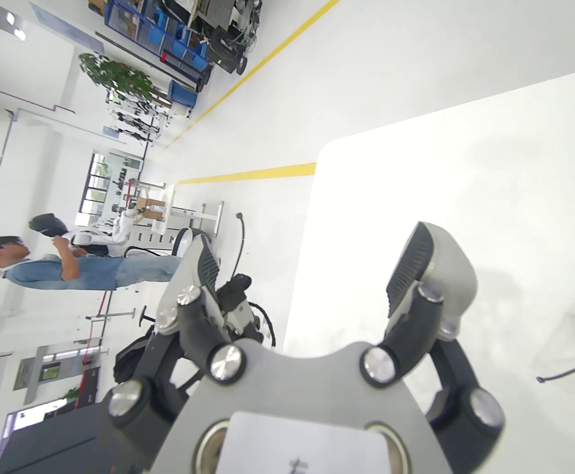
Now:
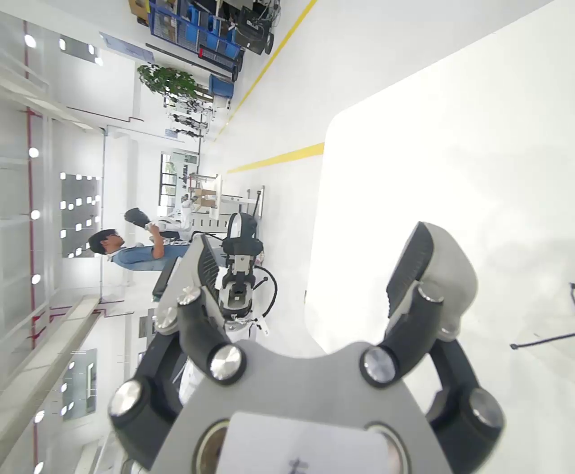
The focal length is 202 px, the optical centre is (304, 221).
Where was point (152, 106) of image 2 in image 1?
[90, 99]
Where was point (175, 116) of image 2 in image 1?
[119, 114]
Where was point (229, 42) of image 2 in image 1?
[198, 54]
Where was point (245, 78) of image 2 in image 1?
[211, 92]
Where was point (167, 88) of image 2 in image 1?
[115, 83]
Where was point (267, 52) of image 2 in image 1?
[238, 72]
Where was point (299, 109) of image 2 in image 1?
[268, 131]
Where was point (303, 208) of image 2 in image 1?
[266, 228]
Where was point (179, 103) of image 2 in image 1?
[126, 102]
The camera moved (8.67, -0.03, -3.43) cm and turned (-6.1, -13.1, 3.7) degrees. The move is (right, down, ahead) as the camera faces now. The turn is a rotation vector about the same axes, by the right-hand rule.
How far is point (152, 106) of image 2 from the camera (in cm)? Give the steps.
Same point in image 1: (90, 99)
Lens distortion: small
With the camera's turn undone = (90, 99) rotated by (6.1, 13.1, -3.7) degrees = (154, 106)
Shift in x = 154 − 152 = 2 px, too small to triangulate
Depth by eye ≈ 542.4 cm
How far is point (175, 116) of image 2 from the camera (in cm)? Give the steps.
Same point in image 1: (119, 114)
Lens distortion: small
With the camera's turn undone = (119, 114) rotated by (6.1, 13.1, -3.7) degrees = (177, 115)
Shift in x = 177 − 175 = 2 px, too small to triangulate
Depth by eye ≈ 555.5 cm
